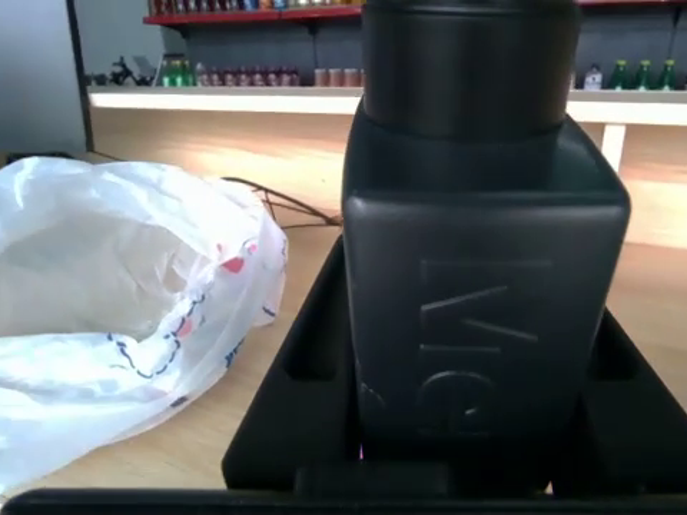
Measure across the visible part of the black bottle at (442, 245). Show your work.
Physical size ≈ 3.5 cm
Edges: (345, 245), (620, 245)
Size in the image = 620 - 345 = 275 px
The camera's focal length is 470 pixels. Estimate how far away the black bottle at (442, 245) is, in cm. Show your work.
Distance from the camera = focal length × physical size / size in the image = 470 × 3.5 / 275 = 6.0 cm
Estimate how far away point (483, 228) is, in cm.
5.7
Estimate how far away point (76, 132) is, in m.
0.667
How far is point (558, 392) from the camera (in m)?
0.072
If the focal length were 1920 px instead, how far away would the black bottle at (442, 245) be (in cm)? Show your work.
Distance from the camera = focal length × physical size / size in the image = 1920 × 3.5 / 275 = 24.4 cm
